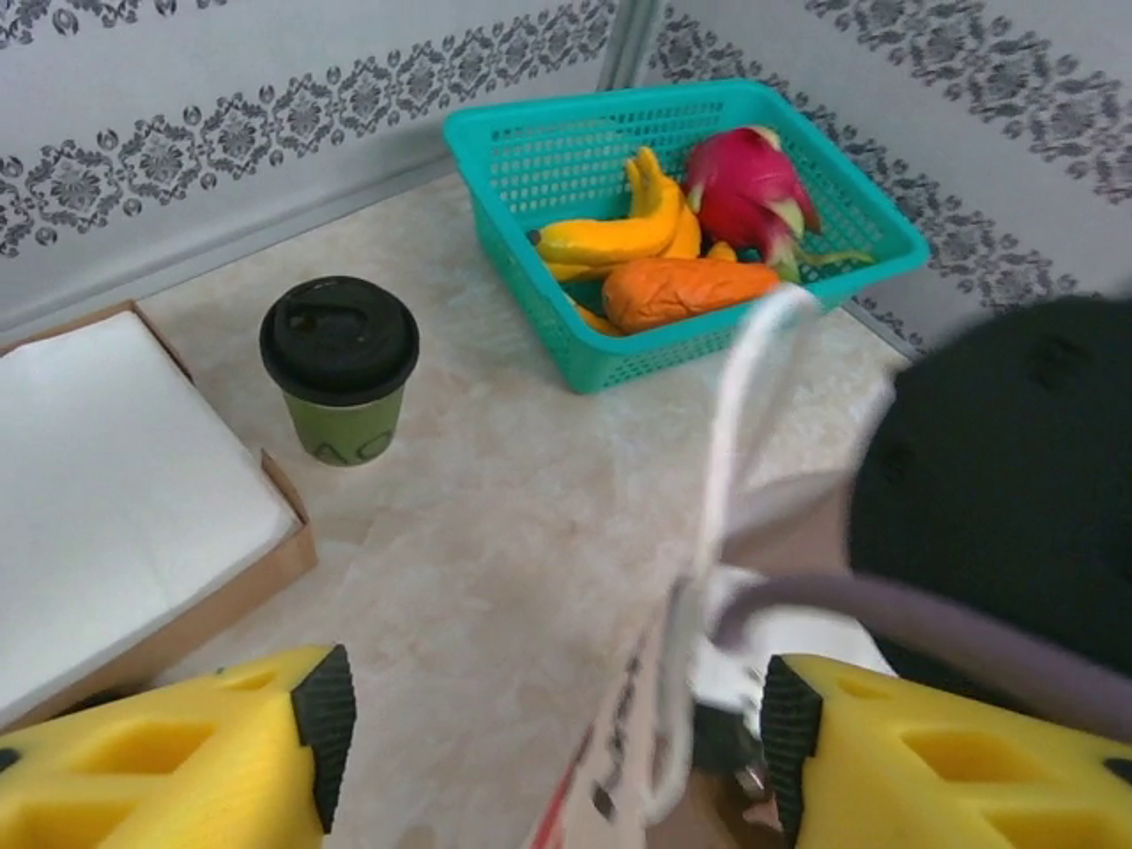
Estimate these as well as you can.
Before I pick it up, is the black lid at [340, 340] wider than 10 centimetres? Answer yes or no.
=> no
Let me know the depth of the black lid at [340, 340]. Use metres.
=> roughly 0.386 metres
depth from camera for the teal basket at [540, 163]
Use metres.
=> roughly 0.615 metres
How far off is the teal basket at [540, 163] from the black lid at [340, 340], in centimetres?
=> roughly 31.4 centimetres
